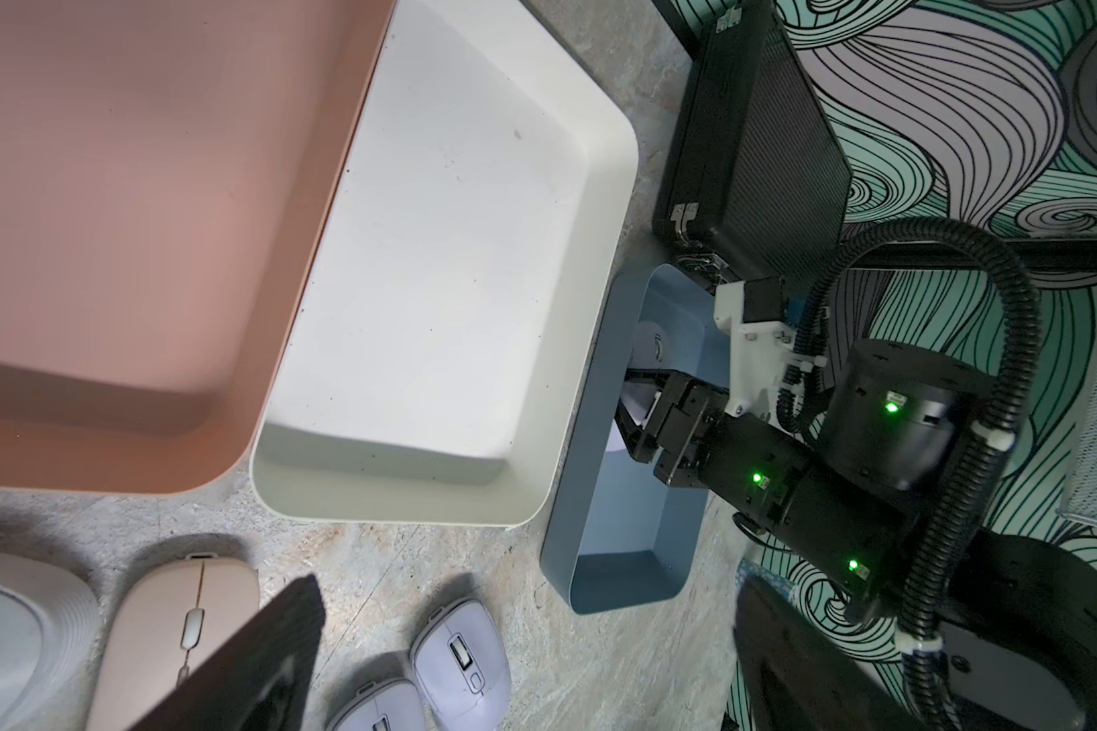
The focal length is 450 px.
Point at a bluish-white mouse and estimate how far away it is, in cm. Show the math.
Pixel: (456, 654)
Edges: (418, 684), (506, 655)
Apparent size = √((506 - 418)² + (684 - 655)²) = 93 px
Physical size ≈ 5.9 cm
Depth = focal length × physical size / apparent size = 450 × 5.9 / 93 = 28.5 cm
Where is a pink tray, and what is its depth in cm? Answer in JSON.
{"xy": [130, 75], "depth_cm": 17.8}
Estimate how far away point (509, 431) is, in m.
0.327
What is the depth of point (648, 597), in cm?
41.5
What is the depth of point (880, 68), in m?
0.433
